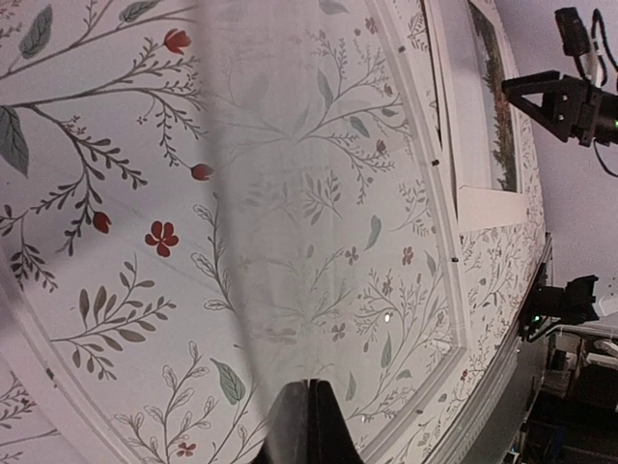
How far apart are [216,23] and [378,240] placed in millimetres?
186

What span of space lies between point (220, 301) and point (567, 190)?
77.8 cm

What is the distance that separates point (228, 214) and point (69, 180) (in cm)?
8.4

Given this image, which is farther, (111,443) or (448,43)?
(448,43)

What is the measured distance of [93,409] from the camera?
0.408 ft

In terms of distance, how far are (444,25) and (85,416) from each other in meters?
0.481

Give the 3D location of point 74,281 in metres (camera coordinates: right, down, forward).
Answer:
(-0.106, 0.025, 0.124)

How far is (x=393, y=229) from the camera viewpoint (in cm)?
25.6

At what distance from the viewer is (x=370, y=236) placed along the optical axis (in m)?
0.240

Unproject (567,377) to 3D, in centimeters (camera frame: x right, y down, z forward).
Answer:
(77.4, 44.5, 69.1)

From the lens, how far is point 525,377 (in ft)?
2.003

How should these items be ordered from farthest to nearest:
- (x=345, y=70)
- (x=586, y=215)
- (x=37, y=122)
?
(x=586, y=215), (x=345, y=70), (x=37, y=122)

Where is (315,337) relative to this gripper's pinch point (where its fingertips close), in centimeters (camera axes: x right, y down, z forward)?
(0.6, 2.1, 11.6)

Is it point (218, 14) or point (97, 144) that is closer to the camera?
point (97, 144)

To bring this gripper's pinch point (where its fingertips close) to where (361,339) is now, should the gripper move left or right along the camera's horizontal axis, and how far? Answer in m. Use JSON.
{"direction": "right", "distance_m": 0.042}

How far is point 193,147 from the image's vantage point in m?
0.159

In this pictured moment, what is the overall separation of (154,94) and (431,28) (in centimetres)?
30.4

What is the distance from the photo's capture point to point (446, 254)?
297mm

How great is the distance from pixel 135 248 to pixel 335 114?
0.153 metres

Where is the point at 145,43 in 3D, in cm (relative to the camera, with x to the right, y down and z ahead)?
(-8.3, -9.4, 13.8)

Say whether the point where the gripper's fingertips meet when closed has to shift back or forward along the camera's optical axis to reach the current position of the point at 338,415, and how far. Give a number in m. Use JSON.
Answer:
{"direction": "back", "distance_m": 0.023}

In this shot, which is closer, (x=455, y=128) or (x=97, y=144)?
(x=97, y=144)

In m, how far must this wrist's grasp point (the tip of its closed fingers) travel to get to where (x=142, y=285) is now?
0.097

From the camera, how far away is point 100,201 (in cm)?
13.2

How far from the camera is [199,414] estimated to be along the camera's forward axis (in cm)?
16.0

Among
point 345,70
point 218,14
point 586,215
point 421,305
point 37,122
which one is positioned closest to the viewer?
point 37,122

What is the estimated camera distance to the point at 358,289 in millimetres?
234
